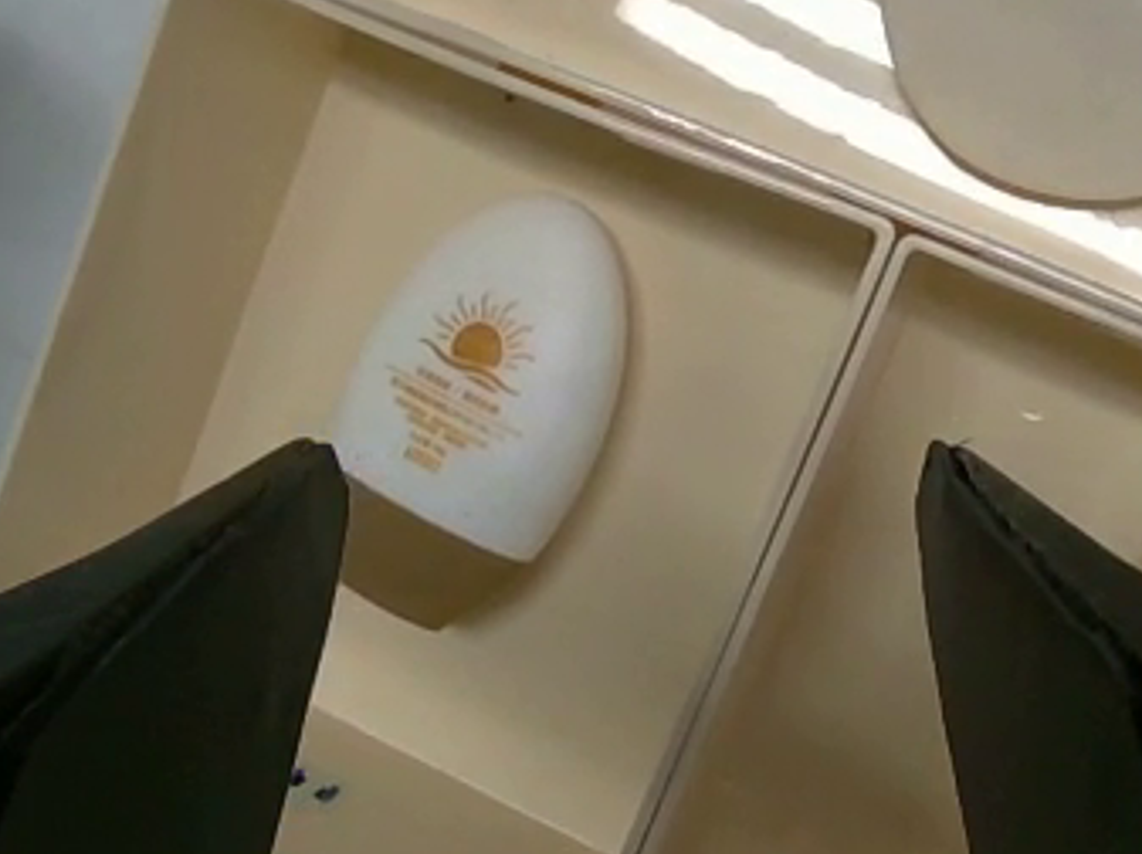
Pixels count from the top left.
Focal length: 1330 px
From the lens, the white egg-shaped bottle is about 288 mm away.
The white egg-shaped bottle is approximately 56 mm in width.
